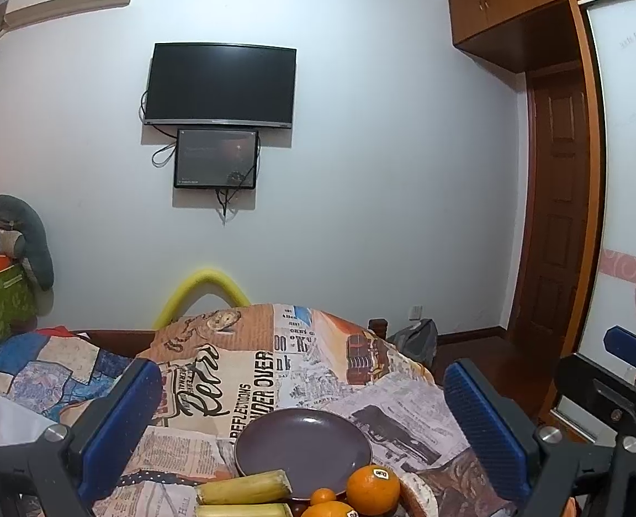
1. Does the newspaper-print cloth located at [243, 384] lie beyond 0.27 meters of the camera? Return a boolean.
true
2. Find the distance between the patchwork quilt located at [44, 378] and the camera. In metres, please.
0.70 meters
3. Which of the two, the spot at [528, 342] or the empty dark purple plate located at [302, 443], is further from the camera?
the spot at [528, 342]
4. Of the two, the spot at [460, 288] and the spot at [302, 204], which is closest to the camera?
the spot at [302, 204]
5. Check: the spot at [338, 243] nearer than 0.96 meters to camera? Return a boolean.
false
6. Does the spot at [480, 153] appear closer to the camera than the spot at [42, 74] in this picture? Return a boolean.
false
